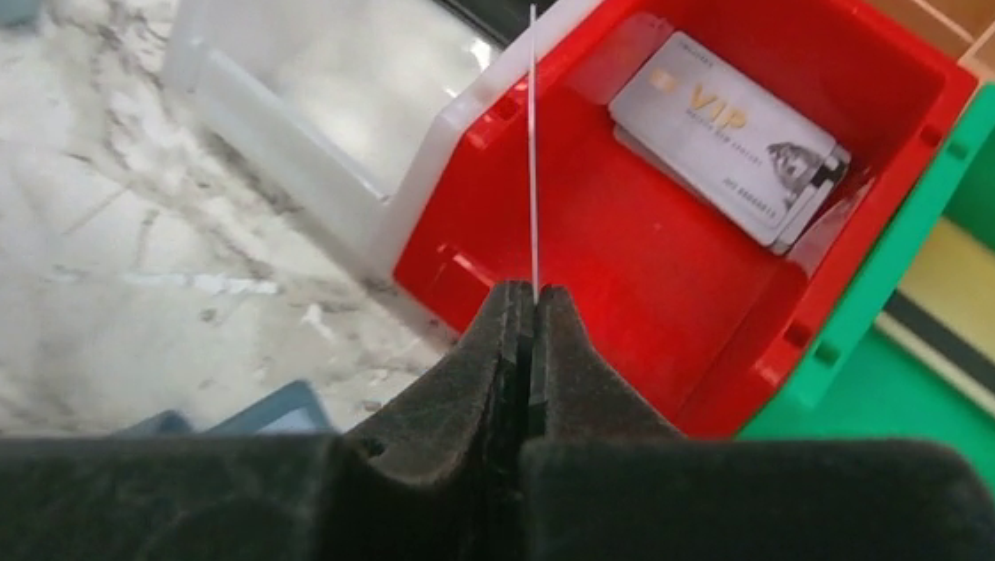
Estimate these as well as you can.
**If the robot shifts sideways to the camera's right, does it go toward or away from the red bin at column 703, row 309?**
toward

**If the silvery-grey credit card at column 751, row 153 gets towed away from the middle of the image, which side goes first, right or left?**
right

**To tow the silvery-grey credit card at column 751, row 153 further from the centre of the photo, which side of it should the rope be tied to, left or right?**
right

